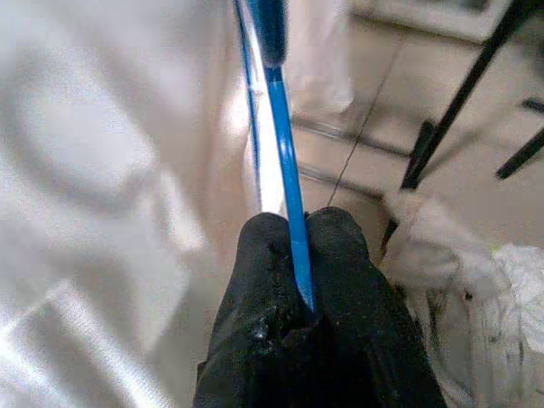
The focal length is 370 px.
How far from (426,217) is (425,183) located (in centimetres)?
13.7

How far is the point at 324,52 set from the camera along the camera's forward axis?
20.66 inches

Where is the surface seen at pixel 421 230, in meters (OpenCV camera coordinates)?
(0.298, 0.053, 0.718)

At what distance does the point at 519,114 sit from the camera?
34.46 inches

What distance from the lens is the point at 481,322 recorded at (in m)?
0.662

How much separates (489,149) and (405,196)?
269mm

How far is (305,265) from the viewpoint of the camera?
2.73 inches

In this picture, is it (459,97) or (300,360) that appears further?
(459,97)

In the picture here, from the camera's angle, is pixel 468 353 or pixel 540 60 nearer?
pixel 468 353

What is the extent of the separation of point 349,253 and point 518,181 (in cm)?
94.2

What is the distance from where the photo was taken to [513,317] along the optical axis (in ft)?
2.168

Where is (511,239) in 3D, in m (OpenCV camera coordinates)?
(0.516, 0.077, 0.771)

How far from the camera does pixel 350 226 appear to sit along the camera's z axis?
0.289 ft

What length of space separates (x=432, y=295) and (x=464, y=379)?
0.153 meters

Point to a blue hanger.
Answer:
(288,169)

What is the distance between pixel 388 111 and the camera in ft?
3.013

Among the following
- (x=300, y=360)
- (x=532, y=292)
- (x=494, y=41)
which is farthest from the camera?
(x=532, y=292)

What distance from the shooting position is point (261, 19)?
0.075 m
